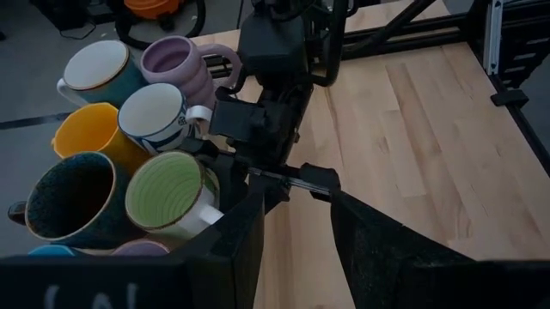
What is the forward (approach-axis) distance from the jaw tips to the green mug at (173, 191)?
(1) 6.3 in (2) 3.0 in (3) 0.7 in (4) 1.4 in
1

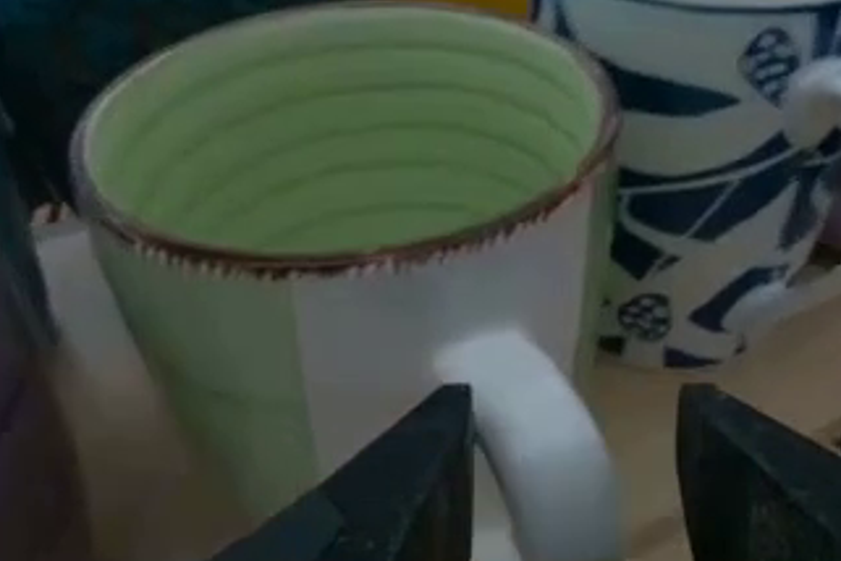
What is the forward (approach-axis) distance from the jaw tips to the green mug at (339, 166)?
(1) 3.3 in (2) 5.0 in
1

